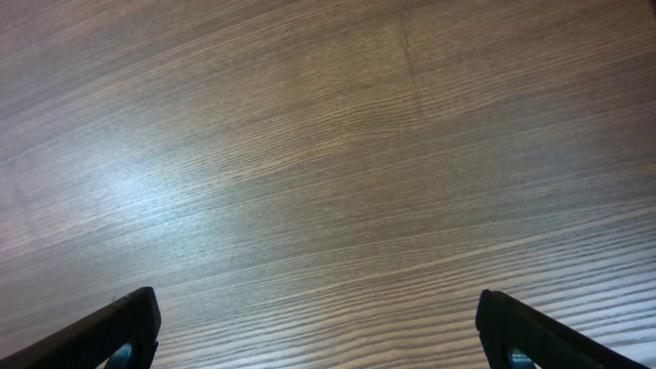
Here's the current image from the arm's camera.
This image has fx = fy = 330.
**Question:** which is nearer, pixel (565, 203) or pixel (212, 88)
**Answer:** Pixel (565, 203).

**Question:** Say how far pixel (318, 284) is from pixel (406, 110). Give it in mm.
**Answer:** Approx. 182 mm.

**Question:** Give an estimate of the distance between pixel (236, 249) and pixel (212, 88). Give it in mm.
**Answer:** Approx. 162 mm.

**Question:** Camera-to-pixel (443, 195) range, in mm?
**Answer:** Approx. 298 mm.

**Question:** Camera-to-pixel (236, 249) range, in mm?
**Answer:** Approx. 328 mm.

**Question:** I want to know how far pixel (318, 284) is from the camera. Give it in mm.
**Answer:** Approx. 316 mm.

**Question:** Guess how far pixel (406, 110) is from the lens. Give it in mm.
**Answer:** Approx. 302 mm.

